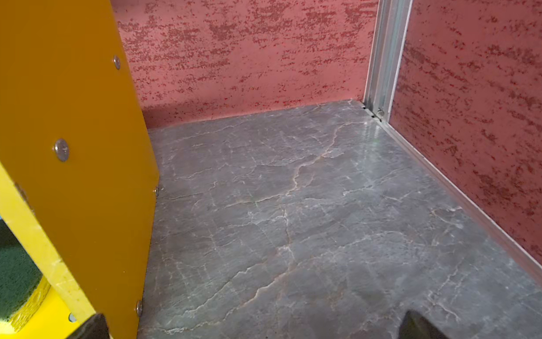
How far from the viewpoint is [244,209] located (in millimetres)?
302

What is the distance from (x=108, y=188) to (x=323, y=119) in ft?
1.059

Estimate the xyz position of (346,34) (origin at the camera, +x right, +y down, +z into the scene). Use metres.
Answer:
(0.115, -0.196, 0.467)

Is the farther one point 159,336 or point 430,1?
point 430,1

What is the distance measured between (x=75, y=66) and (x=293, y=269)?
8.10 inches

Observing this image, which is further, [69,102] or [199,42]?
[199,42]

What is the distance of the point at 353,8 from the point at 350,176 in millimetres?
257

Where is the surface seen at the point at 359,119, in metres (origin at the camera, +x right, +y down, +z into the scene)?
(0.124, -0.067, 0.434)

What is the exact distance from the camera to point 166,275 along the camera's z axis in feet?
0.800

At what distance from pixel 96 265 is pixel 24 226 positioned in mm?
54

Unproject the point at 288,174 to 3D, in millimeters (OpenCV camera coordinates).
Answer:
(18, 5, 344)

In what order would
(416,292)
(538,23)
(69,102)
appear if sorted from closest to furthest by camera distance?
1. (69,102)
2. (416,292)
3. (538,23)

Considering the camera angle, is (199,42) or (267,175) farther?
(199,42)

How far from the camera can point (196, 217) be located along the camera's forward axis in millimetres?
294

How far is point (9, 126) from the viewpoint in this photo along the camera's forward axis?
0.104m

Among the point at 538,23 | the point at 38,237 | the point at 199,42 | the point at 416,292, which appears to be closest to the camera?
the point at 38,237

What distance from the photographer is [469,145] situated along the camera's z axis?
1.224ft

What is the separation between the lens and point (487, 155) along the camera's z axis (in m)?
0.350

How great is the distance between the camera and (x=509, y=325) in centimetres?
21.4

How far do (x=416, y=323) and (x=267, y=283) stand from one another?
161mm

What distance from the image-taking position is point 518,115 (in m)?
0.310

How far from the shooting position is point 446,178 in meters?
0.416

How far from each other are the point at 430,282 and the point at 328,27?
1.161 feet
